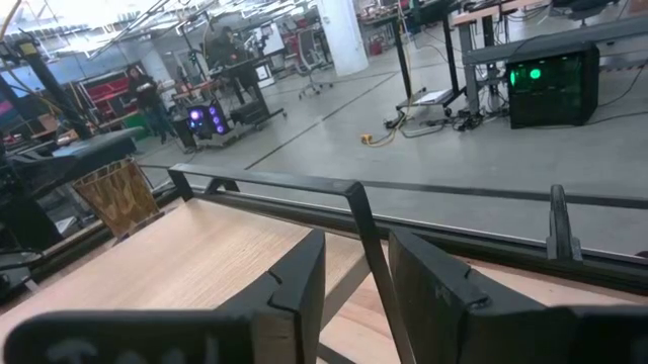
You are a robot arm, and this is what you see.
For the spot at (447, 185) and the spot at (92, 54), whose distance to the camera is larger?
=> the spot at (92, 54)
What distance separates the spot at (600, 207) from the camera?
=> 4.9 feet
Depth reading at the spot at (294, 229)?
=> 0.6 feet
